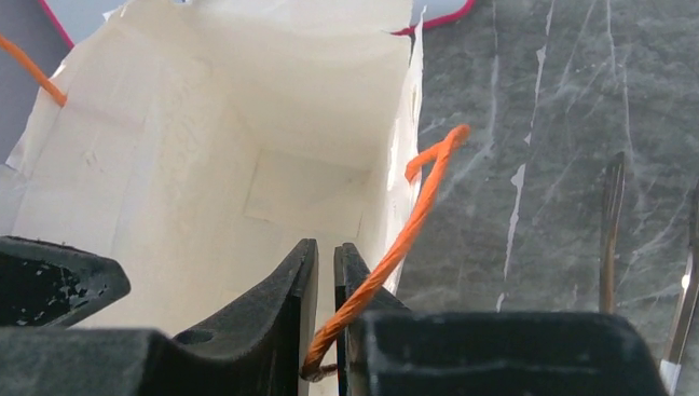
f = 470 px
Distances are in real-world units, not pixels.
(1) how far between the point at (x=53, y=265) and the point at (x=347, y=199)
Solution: approx. 31 centimeters
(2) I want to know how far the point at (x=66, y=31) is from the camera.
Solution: approx. 49 centimeters
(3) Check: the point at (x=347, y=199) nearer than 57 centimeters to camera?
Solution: yes
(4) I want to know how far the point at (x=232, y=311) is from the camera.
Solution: approx. 9 centimeters
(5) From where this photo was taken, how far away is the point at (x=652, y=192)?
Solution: approx. 37 centimeters
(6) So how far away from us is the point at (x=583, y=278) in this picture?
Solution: approx. 37 centimeters
